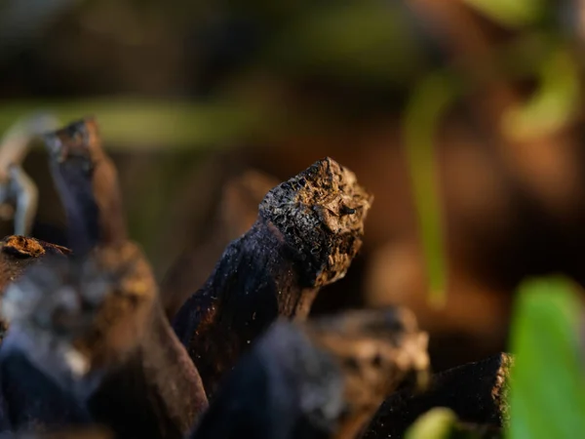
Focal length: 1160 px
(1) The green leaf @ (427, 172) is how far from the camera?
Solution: about 11.9 cm
